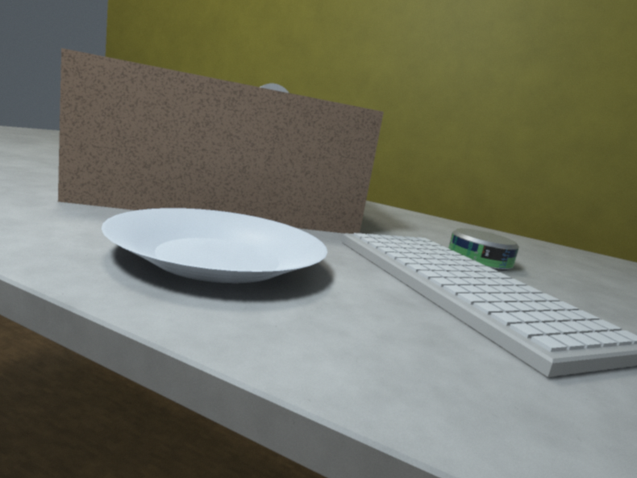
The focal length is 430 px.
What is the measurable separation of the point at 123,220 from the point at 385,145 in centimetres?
81.4

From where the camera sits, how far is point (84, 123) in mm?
488

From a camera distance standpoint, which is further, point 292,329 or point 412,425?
point 292,329

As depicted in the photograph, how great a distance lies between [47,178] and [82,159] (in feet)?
0.559

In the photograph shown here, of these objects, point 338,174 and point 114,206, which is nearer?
point 114,206

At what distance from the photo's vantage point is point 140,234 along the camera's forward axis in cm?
39.4

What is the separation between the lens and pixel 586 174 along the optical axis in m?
0.926

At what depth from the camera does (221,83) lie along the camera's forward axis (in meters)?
0.510

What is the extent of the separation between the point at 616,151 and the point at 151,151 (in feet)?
2.996

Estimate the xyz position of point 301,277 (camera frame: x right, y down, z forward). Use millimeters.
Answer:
(-15, 35, 390)

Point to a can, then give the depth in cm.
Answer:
(485, 248), 53.1 cm

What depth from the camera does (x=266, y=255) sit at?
16.64 inches

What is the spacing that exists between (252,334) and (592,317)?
29.1cm

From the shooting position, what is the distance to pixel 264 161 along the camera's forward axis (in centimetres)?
54.7

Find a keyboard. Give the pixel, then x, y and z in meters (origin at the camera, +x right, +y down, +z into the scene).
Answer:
(502, 307), at (0.151, 0.056, 0.351)

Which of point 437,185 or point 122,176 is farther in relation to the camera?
point 437,185

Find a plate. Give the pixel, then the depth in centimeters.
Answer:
(214, 243), 43.2 centimeters

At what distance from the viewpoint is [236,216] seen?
1.588 ft

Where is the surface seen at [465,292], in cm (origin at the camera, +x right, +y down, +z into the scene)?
(12.9, 4.7, 37.5)

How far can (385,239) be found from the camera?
531mm
